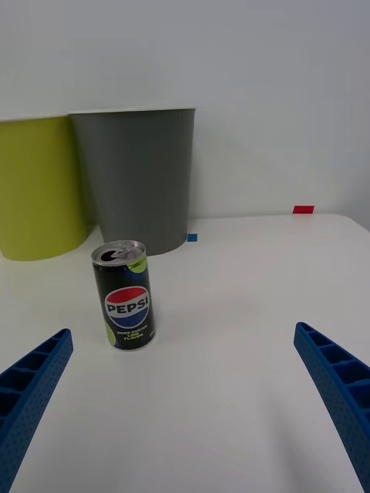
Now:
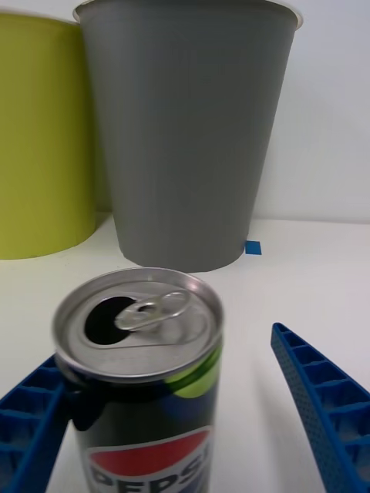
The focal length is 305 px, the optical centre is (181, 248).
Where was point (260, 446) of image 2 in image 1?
[180, 319]
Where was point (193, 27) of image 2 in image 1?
[133, 125]
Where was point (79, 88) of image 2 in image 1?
[71, 149]
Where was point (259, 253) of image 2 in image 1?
[196, 240]
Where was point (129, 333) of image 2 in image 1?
[115, 257]
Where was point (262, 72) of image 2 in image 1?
[174, 139]
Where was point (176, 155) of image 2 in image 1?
[133, 187]
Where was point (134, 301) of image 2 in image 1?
[116, 251]
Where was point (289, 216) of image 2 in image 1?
[220, 214]
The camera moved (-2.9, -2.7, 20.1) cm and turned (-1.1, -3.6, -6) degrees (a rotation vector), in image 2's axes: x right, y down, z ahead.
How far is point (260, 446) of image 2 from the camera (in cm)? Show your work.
Match in image 1: (180, 319)
Lens distortion: small
Corrected for the turn = (180, 319) rotated by (1.1, 3.6, 6) degrees = (192, 313)
Disparity in y = 313 - 446 = -133 px
Pixels from centre = 313 - 248 = 65 px
Depth = (focal length * move down - pixels from centre * move ahead) / disparity = (305 * (-2.7) - 65 * 20.1) / (-133) = (-823.5 - 1306.5) / (-133) = -2130 / (-133) = 16.0 cm
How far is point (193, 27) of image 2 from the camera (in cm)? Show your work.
Match in image 1: (133, 125)
Lens distortion: too large to triangulate
Depth ≈ 20.5 cm
